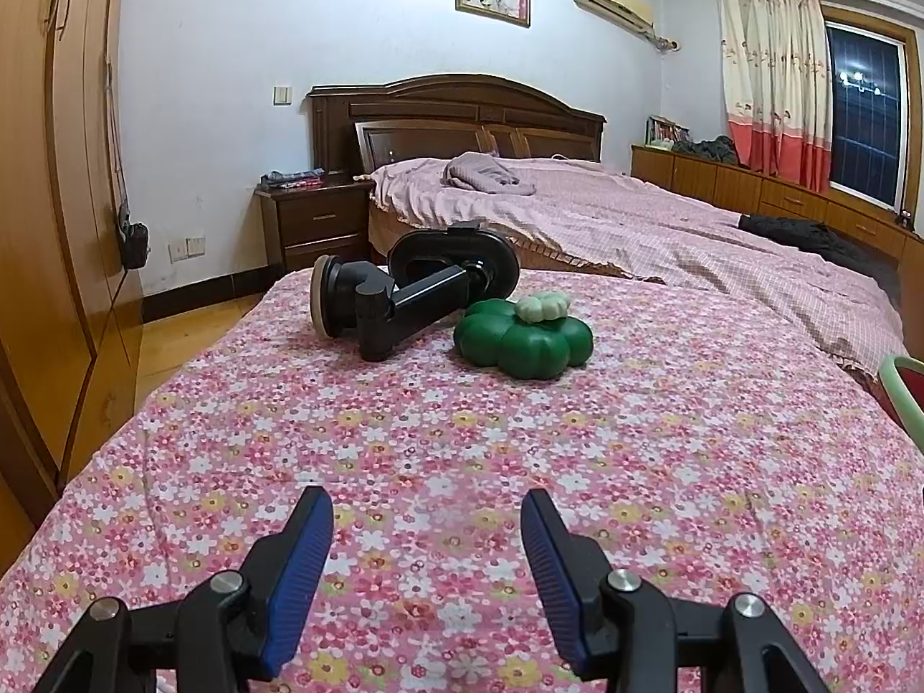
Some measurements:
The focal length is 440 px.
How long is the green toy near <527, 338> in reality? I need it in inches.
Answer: Around 3.7 inches
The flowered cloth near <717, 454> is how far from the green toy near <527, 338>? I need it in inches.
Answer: Around 5.4 inches
